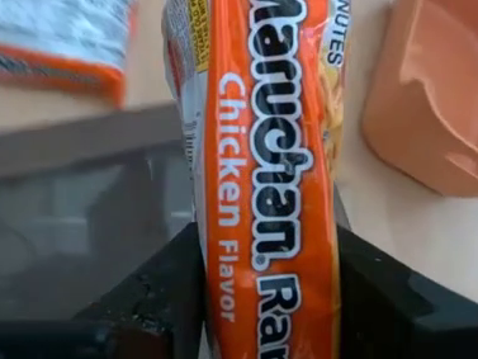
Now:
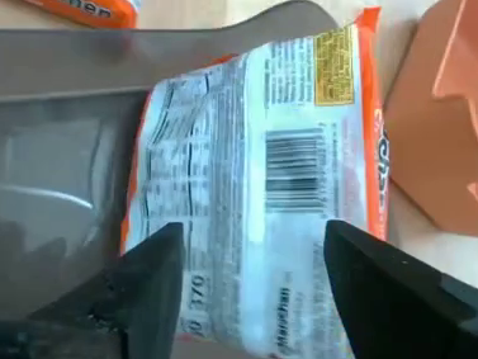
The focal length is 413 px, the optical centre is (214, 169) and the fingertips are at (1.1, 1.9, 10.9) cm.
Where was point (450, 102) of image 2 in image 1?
[411, 86]
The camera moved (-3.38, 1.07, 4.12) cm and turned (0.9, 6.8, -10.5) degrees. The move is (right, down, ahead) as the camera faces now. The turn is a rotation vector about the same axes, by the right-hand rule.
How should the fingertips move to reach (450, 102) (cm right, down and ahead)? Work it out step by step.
In image 1: (411, 86)
Lens distortion: small
With the camera's turn undone = (411, 86) rotated by (-0.9, -6.8, 10.5) degrees = (364, 128)
Disparity in x = 364 − 450 = -86 px
Pixels from centre = 364 − 214 = 150 px
Depth = (focal length × move right − pixels from centre × move ahead) / disparity = (413 × (-3.38) − 150 × 4.12) / (-86) = (-1395.94 − 618) / (-86) = -2013.94 / (-86) = 23.4 cm
Right of the camera ≈ 13.5 cm
Down from the camera ≈ -3.9 cm
From the fingertips = (right, down, depth) − fingertips = (13.5, -3.9, 23.4) − (1.1, 1.9, 10.9) = (12.4, -5.8, 12.5) cm
Between the fingers? no
